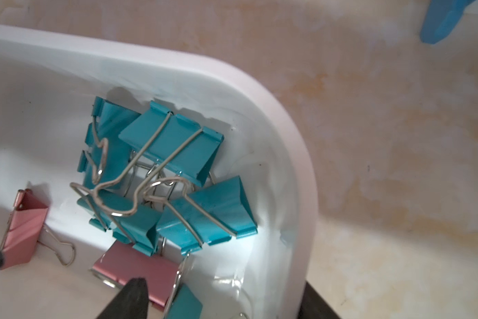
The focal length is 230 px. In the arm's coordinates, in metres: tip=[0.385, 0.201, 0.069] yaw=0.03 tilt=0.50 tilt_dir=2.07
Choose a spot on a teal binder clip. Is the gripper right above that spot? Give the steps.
Teal binder clip: pixel (211, 215)
Going straight down, the gripper lands at: (232, 245)
Gap right in the image ~ -0.010 m
Gap up in the image ~ 0.021 m
Image right, in the arm's axes = (cos(yaw), sin(yaw)) = (cos(0.03), sin(0.03)) = (1.000, 0.030)
Image up, in the arm's axes = (-sin(yaw), cos(yaw)) = (-0.030, 1.000)
Move = gap right * image right + gap up * image up = -0.010 * (1.000, 0.030) + 0.021 * (-0.030, 1.000) = (-0.011, 0.021) m
New position = tip + move = (0.385, 0.201) + (-0.011, 0.021) = (0.374, 0.222) m
Length of the move = sqrt((-0.011)**2 + 0.021**2) = 0.024 m
Lined up (within 0.02 m)? 0.024 >= 0.02, so no
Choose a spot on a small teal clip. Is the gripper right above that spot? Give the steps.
Small teal clip: pixel (191, 163)
Going straight down, the gripper lands at: (232, 245)
Gap right in the image ~ -0.023 m
Gap up in the image ~ 0.051 m
Image right, in the arm's axes = (cos(yaw), sin(yaw)) = (cos(0.03), sin(0.03)) = (1.000, 0.030)
Image up, in the arm's axes = (-sin(yaw), cos(yaw)) = (-0.030, 1.000)
Move = gap right * image right + gap up * image up = -0.023 * (1.000, 0.030) + 0.051 * (-0.030, 1.000) = (-0.025, 0.050) m
New position = tip + move = (0.385, 0.201) + (-0.025, 0.050) = (0.360, 0.251) m
Length of the move = sqrt((-0.025)**2 + 0.050**2) = 0.056 m
Lined up (within 0.02 m)? 0.056 >= 0.02, so no
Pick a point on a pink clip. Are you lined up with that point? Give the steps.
Pink clip: pixel (122, 265)
Going straight down, the gripper lands at: (232, 245)
Gap right in the image ~ -0.071 m
Gap up in the image ~ -0.013 m
Image right, in the arm's axes = (cos(yaw), sin(yaw)) = (cos(0.03), sin(0.03)) = (1.000, 0.030)
Image up, in the arm's axes = (-sin(yaw), cos(yaw)) = (-0.030, 1.000)
Move = gap right * image right + gap up * image up = -0.071 * (1.000, 0.030) + (-0.013) * (-0.030, 1.000) = (-0.071, -0.015) m
New position = tip + move = (0.385, 0.201) + (-0.071, -0.015) = (0.314, 0.186) m
Length of the move = sqrt((-0.071)**2 + (-0.015)**2) = 0.073 m
Lined up (within 0.02 m)? 0.073 >= 0.02, so no
